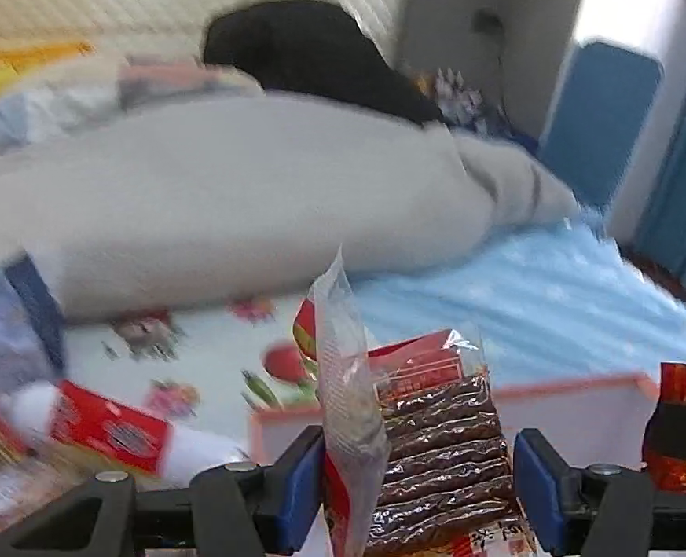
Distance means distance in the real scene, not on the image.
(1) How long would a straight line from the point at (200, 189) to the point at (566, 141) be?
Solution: Best guess: 147.1 centimeters.
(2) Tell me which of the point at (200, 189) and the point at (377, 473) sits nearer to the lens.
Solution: That's the point at (377, 473).
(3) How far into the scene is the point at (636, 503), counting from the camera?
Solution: About 8.2 centimeters.
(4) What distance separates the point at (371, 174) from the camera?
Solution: Maybe 83.6 centimeters.
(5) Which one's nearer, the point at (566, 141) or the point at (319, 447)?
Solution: That's the point at (319, 447).
